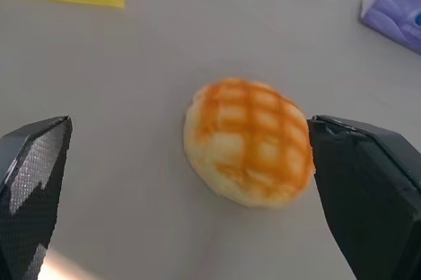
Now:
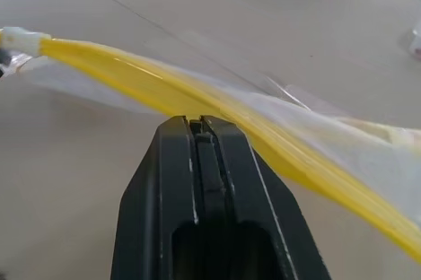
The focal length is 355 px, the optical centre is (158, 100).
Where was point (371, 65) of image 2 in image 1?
out of view
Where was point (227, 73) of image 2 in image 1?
out of view
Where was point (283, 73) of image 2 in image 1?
out of view
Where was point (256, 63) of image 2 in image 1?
out of view
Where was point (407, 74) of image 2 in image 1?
out of view
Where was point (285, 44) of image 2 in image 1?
out of view
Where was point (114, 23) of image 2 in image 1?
out of view
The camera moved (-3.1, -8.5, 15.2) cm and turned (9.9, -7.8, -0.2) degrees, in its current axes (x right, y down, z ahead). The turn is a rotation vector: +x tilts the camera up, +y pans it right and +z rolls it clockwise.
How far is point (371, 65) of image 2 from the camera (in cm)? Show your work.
In image 1: out of view, so can't triangulate
Estimated depth ≈ 32.7 cm
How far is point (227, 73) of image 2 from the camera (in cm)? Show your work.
In image 1: out of view, so can't triangulate
Estimated depth ≈ 27.8 cm
